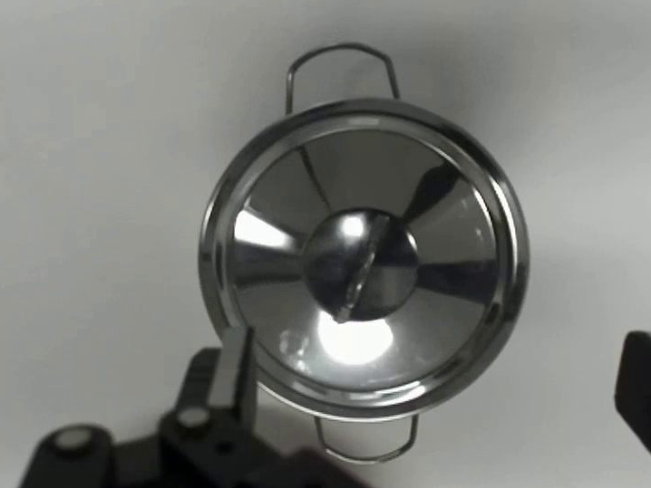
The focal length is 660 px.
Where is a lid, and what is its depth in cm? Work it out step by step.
Position in the image: (273, 311)
Endpoints: (242, 147), (485, 369)
Size in pixels = sqrt((485 - 242)^2 + (369 - 147)^2) = 329 px
Actual size ≈ 10.1 cm
Distance from the camera = focal length * actual size / size in pixels = 660 * 10.1 / 329 = 20.3 cm
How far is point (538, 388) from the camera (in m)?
0.28
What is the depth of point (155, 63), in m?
0.27
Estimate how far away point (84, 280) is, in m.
0.28
